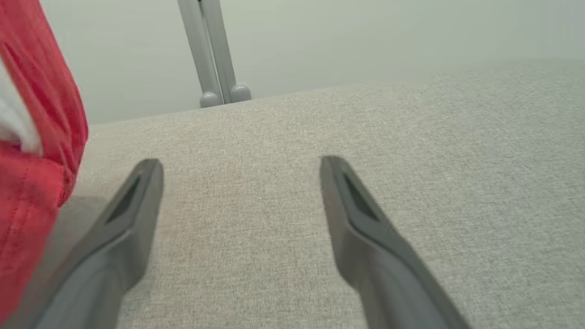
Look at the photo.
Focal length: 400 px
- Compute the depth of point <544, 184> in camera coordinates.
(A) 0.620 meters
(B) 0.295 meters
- (B)
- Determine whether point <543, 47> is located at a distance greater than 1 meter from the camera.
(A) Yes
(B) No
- (B)
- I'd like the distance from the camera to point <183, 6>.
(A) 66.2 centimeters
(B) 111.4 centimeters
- (A)
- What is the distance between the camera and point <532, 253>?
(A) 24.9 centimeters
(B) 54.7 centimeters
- (A)
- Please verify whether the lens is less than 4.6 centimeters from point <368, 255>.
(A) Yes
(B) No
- (B)
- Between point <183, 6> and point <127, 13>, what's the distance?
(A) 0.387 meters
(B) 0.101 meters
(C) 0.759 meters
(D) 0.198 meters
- (B)
